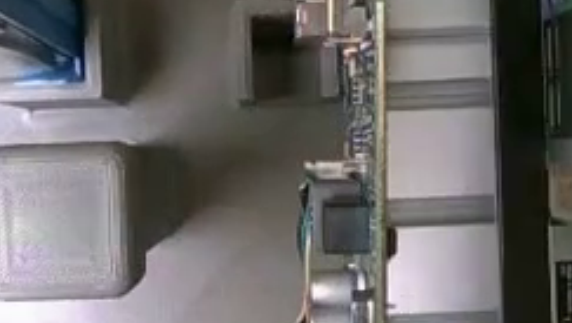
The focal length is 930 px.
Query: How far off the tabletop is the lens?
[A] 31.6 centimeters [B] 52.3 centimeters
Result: [A] 31.6 centimeters
